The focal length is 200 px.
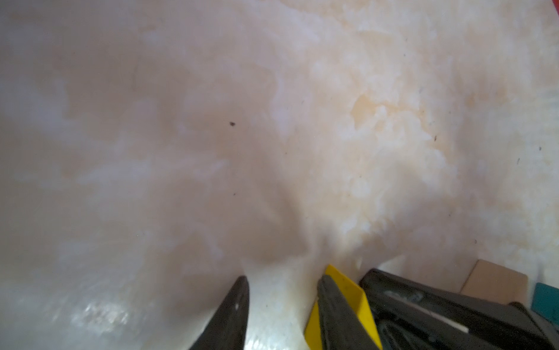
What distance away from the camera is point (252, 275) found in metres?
0.100

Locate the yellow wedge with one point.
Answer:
(349,291)

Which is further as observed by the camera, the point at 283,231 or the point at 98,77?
the point at 283,231

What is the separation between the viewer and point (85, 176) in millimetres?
75

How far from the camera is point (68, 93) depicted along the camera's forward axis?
0.238 ft

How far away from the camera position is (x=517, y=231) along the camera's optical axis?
199 millimetres

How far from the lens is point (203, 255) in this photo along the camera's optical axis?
9.2 centimetres

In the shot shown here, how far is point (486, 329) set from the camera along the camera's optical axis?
97mm

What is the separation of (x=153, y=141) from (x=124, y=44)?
35mm

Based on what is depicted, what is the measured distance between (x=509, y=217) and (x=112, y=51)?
32.1 cm

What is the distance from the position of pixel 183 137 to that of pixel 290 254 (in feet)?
0.247

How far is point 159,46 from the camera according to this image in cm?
8.2

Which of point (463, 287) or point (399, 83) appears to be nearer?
point (399, 83)

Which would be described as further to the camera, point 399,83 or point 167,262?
point 399,83

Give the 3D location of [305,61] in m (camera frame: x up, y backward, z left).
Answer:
(0.056, -0.105, -0.014)

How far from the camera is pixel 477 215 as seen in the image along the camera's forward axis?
0.171 m

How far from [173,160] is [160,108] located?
0.020 metres

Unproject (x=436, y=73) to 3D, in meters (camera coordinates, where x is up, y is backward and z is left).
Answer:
(0.069, -0.143, -0.115)
